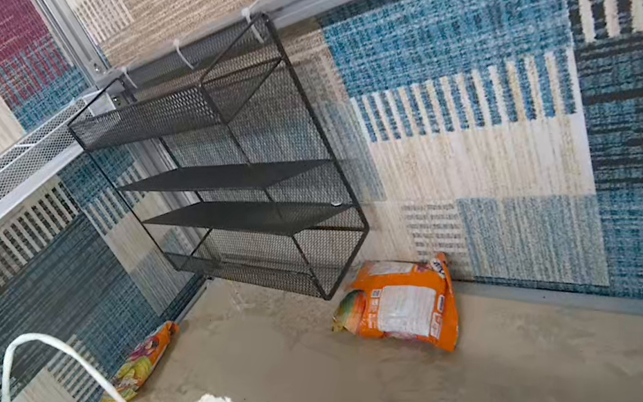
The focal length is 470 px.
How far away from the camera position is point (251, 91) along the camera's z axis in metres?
0.493

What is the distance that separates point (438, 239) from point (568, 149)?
0.605 feet

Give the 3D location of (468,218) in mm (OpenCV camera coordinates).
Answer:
(164, 22, 624)

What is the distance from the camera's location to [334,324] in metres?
0.640

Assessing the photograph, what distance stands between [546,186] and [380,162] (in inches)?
6.82

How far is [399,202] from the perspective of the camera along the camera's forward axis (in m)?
0.658

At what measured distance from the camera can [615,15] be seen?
444mm

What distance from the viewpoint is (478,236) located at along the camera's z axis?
0.632 metres

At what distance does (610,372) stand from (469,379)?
11.5 cm

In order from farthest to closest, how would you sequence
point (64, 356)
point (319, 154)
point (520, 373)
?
point (64, 356)
point (319, 154)
point (520, 373)

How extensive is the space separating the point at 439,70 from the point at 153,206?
22.16 inches

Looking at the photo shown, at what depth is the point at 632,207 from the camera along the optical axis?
53.1 cm

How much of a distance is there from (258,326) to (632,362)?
1.425ft

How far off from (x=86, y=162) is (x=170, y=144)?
0.513 feet

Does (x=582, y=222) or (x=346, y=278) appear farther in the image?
(x=346, y=278)

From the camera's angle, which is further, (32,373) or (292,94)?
(32,373)

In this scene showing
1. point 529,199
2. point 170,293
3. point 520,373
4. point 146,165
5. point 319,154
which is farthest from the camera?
point 170,293

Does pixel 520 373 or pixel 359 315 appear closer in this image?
pixel 520 373

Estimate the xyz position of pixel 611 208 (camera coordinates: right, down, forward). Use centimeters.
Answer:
(26.7, 1.0, 54.2)

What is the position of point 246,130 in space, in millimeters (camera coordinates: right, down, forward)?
(-116, -97, 692)

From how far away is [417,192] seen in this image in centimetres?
63.5

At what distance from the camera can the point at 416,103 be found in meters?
0.562

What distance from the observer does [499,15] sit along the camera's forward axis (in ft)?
1.561
